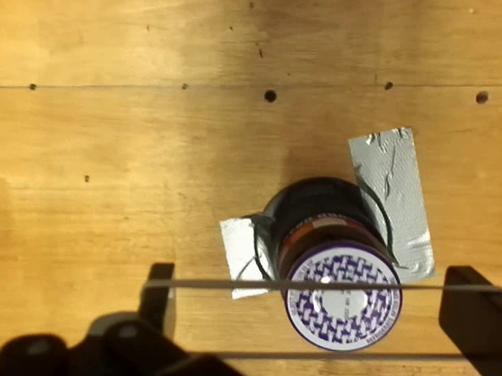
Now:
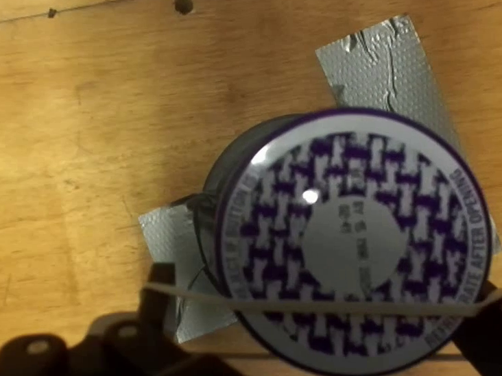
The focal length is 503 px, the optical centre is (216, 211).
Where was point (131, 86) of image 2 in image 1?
[228, 141]
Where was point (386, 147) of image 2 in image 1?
[365, 265]
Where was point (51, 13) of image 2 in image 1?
[184, 86]
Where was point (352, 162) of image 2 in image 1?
[350, 269]
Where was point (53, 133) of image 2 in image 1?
[174, 162]
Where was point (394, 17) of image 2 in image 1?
[401, 128]
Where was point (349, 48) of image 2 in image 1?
[369, 142]
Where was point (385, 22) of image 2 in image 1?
[395, 130]
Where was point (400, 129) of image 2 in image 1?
[373, 259]
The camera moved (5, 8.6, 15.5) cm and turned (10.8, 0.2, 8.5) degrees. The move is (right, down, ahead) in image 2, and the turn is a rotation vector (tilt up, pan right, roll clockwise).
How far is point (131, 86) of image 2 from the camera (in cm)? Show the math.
In image 1: (228, 141)
Lens distortion: small
With the camera's turn undone = (228, 141) rotated by (-10.8, -0.2, -8.5) degrees = (223, 235)
Shift in y = 235 − 86 = 149 px
Pixels from centre = 235 − 211 = 24 px
Depth = (focal length × move down − pixels from centre × move ahead) ÷ shift = (503 × 8.6 − 24 × 15.5) ÷ 149 = (4325.8 − 372) ÷ 149 = 3953.8 ÷ 149 = 26.5 cm
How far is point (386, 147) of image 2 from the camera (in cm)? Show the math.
In image 1: (365, 265)
Lens distortion: small
With the camera's turn undone = (365, 265) rotated by (-10.8, -0.2, -8.5) degrees = (382, 340)
Shift in y = 340 − 147 = 193 px
Pixels from centre = 340 − 211 = 129 px
Depth = (focal length × move down − pixels from centre × move ahead) ÷ shift = (503 × 8.6 − 129 × 15.5) ÷ 193 = (4325.8 − 1999.5) ÷ 193 = 2326.3 ÷ 193 = 12.1 cm
